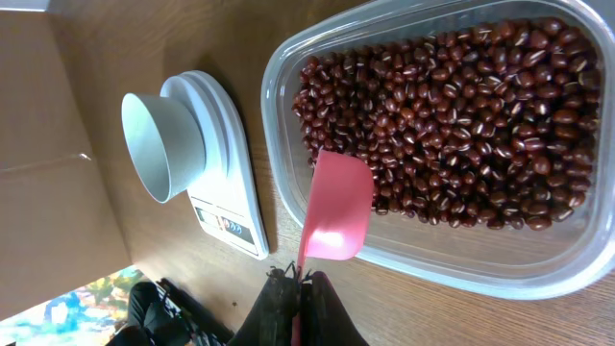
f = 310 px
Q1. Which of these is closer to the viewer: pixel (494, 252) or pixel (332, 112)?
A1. pixel (494, 252)

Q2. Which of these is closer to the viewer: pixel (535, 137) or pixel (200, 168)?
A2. pixel (535, 137)

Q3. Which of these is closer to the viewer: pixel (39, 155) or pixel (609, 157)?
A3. pixel (609, 157)

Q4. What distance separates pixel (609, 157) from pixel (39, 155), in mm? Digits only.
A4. 1185

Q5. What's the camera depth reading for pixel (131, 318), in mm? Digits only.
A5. 1958

